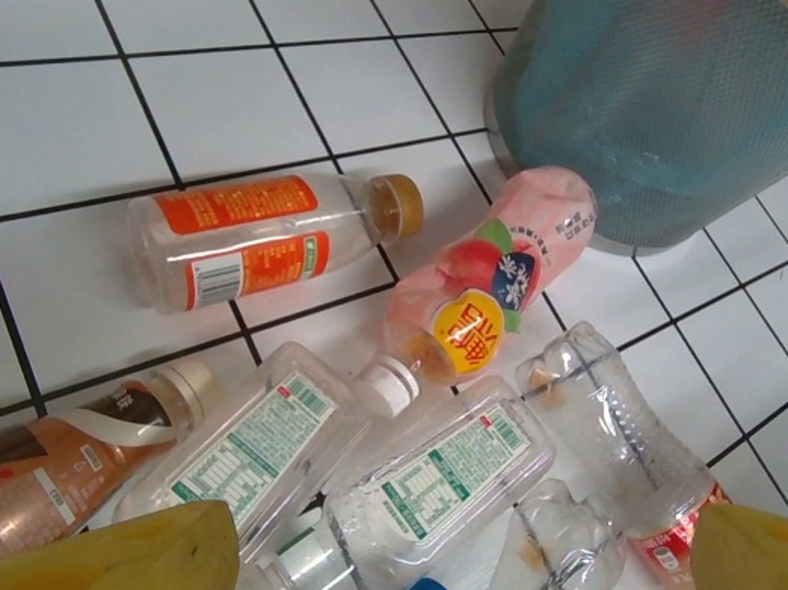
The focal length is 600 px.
Query: Would pushing the orange-labelled bottle at (248, 236) away from the pink bottle at (497, 273) send it rightward in this image?
Result: No
Query: To help someone find the pink bottle at (497, 273), should I tell them to look left of the brown bottle at (52, 462) in the image?
Result: No
Query: To slide the bin at (686, 100) toward the centre of the photo, which side of it should I push, left or right?
Result: Right
Query: If the photo is revealed on screen with an upward wipe, which of the pink bottle at (497, 273) or the brown bottle at (52, 462) shows up first?
Result: The brown bottle
Query: Starting at the camera, which would the arm touch after the shorter straight move, the pink bottle at (497, 273) or the brown bottle at (52, 462)?
Result: The brown bottle
